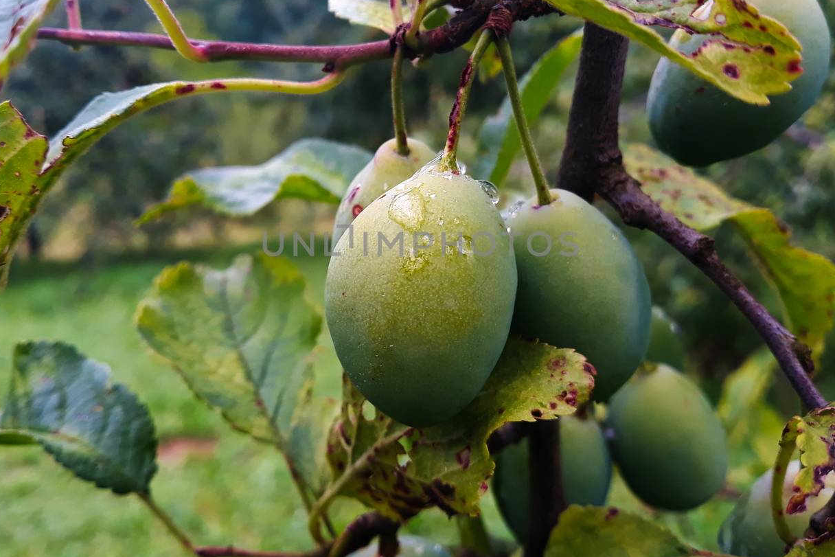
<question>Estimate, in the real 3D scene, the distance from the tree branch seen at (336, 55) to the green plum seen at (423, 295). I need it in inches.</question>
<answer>2.3 in.</answer>
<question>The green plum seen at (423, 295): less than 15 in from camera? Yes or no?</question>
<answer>Yes.</answer>
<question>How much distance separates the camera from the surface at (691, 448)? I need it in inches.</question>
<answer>10.0 in.</answer>
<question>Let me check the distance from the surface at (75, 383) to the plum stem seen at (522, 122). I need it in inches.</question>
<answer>5.7 in.</answer>
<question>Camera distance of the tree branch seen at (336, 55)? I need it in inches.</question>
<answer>7.5 in.</answer>
